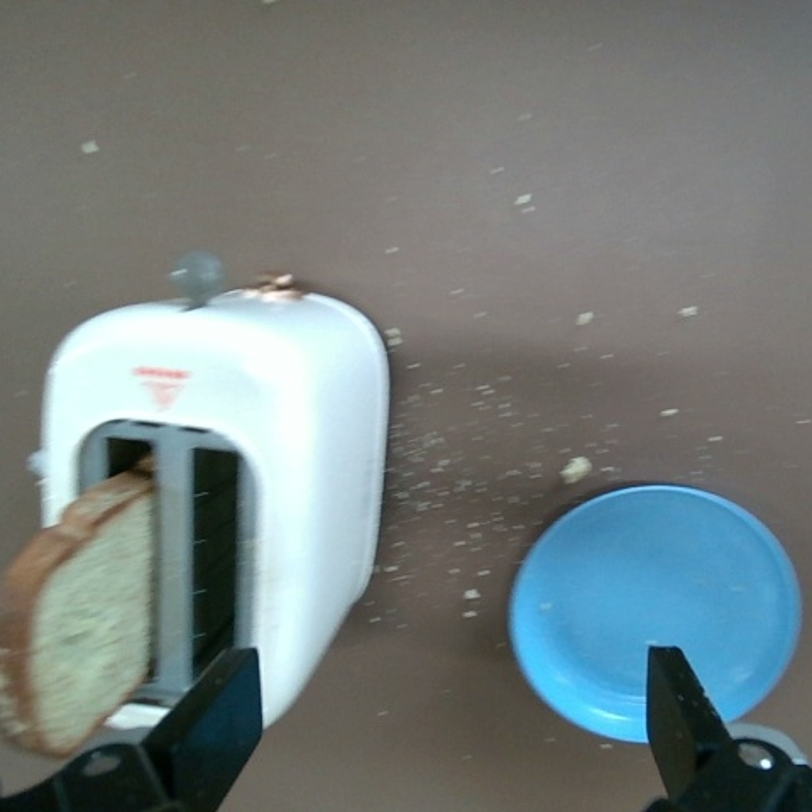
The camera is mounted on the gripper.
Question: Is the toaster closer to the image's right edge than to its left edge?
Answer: no

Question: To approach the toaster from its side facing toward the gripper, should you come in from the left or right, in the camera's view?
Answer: right

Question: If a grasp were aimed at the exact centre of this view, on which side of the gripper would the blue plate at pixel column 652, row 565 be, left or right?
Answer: right

